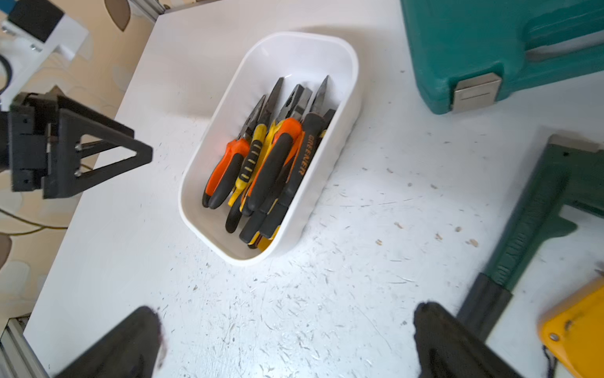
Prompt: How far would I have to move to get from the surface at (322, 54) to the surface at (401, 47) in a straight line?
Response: 9.0 cm

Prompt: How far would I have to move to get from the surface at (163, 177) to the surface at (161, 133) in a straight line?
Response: 8.9 cm

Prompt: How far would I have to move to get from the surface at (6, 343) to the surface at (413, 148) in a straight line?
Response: 83.5 cm

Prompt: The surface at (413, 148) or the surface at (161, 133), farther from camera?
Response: The surface at (161, 133)

